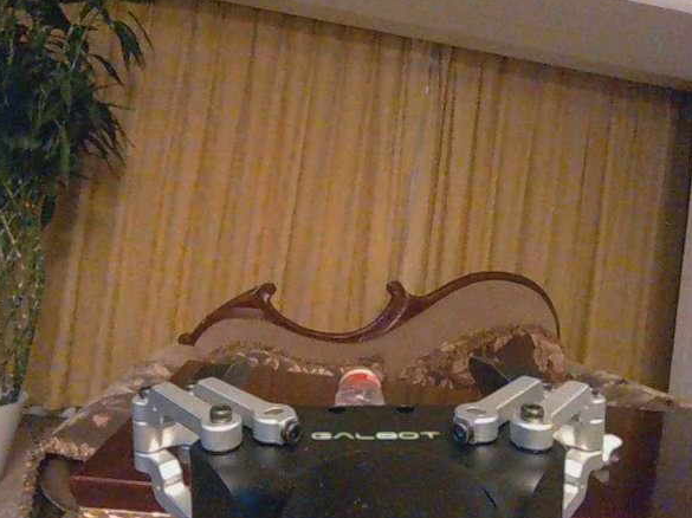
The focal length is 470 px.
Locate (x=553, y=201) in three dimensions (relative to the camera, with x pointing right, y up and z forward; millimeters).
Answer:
(1224, 341, 2779)

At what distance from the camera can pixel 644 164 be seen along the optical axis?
2862mm

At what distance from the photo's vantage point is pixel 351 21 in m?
2.485

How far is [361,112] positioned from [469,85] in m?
0.668

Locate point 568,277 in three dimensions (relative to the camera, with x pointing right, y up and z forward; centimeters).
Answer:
(131.9, -10.8, 278.8)

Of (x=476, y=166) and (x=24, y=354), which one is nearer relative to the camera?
(x=24, y=354)

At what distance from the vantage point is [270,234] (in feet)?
8.301

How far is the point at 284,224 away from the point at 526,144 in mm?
1500

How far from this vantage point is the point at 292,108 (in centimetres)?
254.0

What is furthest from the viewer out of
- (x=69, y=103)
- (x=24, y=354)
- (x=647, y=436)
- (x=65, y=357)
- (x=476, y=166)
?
(x=476, y=166)

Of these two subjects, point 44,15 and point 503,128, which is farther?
point 503,128

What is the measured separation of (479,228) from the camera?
2710 mm

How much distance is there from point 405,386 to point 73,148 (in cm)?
175.5

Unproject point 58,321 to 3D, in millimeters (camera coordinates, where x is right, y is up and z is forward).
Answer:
(-1481, -319, 2350)

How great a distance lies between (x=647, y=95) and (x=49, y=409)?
12.724 feet

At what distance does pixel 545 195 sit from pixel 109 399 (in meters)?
2.512

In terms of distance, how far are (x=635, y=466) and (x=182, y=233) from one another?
2.275 m

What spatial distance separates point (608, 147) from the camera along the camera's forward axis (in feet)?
9.305

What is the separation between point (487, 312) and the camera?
81.41 inches

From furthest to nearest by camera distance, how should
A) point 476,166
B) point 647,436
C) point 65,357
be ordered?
point 476,166 > point 65,357 > point 647,436

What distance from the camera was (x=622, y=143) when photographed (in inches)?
112.16

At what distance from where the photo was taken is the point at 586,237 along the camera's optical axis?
2.804 metres

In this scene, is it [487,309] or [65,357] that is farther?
[65,357]
